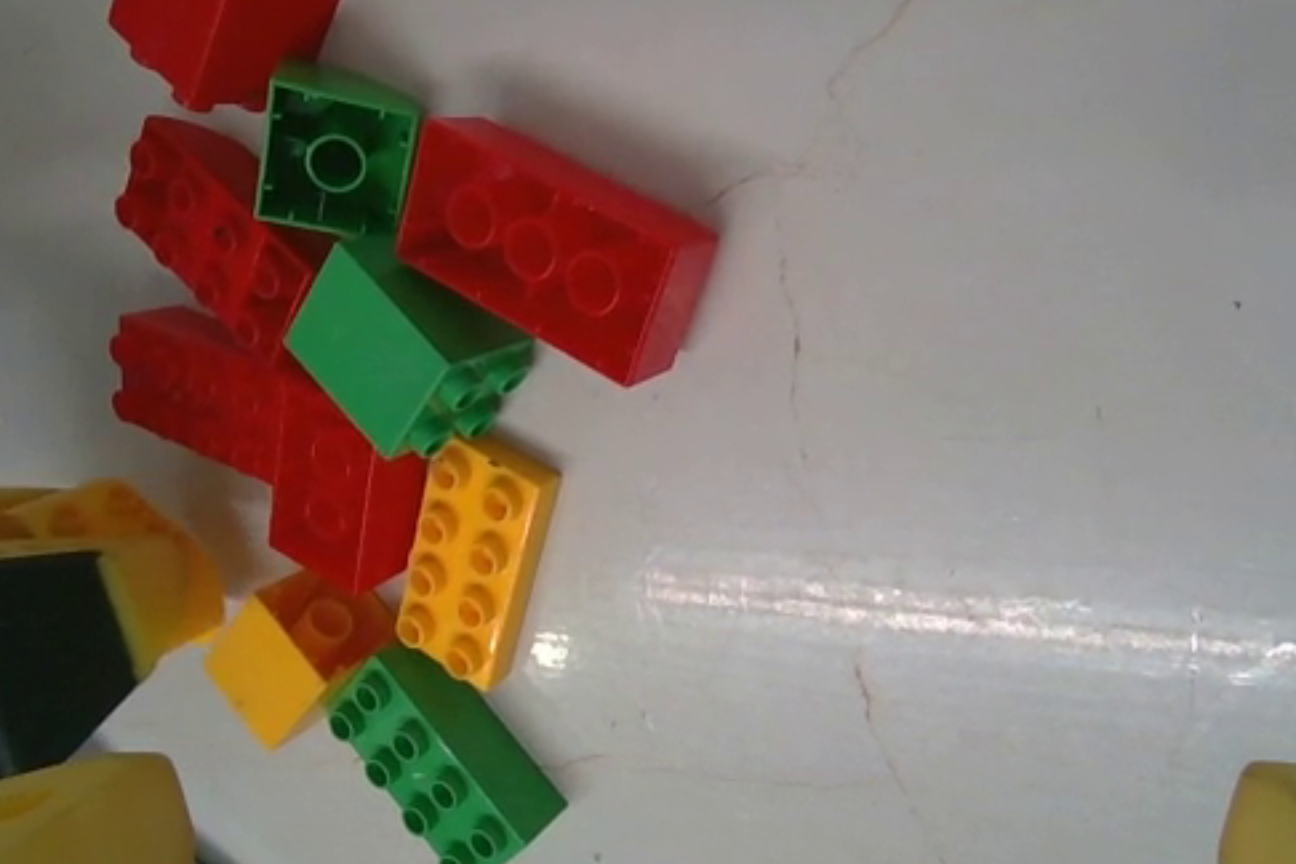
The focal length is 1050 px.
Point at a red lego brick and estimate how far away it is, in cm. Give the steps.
Pixel: (585, 262)
Endpoints: (414, 180), (689, 317)
Size in pixels = √((689 − 414)² + (317 − 180)²) = 307 px
Physical size ≈ 6.6 cm
Distance = focal length × physical size / size in pixels = 1050 × 6.6 / 307 = 22.6 cm
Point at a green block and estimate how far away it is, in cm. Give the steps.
Pixel: (473, 796)
Endpoints: (364, 668), (517, 853)
Size in pixels = √((517 − 364)² + (853 − 668)²) = 240 px
Physical size ≈ 6.1 cm
Distance = focal length × physical size / size in pixels = 1050 × 6.1 / 240 = 26.7 cm
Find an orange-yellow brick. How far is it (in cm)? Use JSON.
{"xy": [486, 516], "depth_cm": 24.8}
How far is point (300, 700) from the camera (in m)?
0.271
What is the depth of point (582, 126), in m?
0.224
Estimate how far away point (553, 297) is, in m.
0.213
